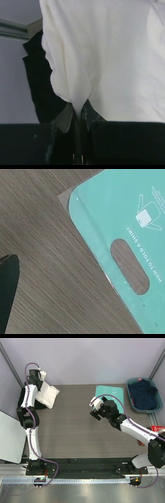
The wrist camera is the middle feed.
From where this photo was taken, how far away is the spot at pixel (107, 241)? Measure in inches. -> 13.5 inches
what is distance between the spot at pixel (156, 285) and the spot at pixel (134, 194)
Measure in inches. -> 5.1 inches
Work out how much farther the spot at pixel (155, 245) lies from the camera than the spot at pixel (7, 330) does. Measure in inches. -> 3.5 inches
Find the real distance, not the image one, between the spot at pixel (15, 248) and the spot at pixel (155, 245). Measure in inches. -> 7.6 inches
